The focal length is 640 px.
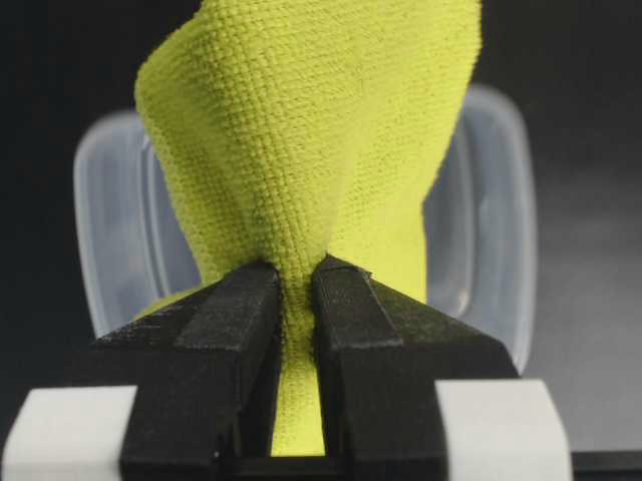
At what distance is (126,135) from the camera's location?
354 mm

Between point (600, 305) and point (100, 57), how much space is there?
0.322 meters

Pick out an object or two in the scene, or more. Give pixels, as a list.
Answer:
- bright yellow-green microfibre towel [310, 149]

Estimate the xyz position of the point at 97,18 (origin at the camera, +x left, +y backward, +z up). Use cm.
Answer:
(11.6, -34.8, 12.0)

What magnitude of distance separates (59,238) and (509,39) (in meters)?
0.280

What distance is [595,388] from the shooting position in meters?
0.388

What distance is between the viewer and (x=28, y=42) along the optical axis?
35.1 centimetres

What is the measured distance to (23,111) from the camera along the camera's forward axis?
36.0cm

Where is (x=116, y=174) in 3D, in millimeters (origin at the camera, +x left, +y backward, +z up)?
(108, -359, 35)

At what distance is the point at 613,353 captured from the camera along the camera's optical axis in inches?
15.08

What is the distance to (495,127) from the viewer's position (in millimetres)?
360

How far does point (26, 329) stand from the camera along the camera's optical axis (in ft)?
1.265

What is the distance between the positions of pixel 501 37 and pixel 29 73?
263mm

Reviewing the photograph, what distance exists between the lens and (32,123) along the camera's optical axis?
36.1 cm
